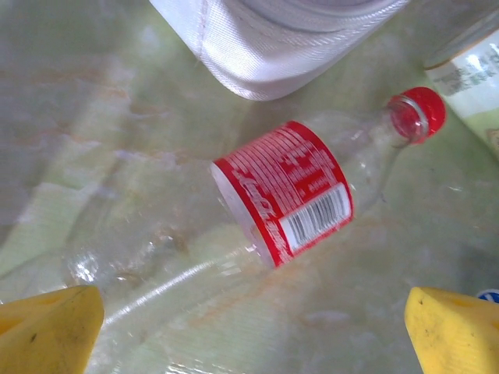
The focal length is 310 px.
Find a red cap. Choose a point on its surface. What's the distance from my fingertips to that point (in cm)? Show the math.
Where the fingertips would meet: pixel (253, 282), depth ≈ 9.5 cm
Red cap: pixel (429, 100), depth ≈ 16.8 cm
Forward = object depth - fingertip depth = 16.8 - 9.5 = 7.3 cm
Right of the fingertips ≈ 9.8 cm
Down from the fingertips ≈ -7.7 cm
Straight-line distance = sqrt(forward^2 + right^2 + down^2) = sqrt(7.3^2 + 9.8^2 + (-7.7)^2) = 14.4 cm
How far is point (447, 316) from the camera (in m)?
0.075
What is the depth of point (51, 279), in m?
0.165
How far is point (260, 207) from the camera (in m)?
0.126
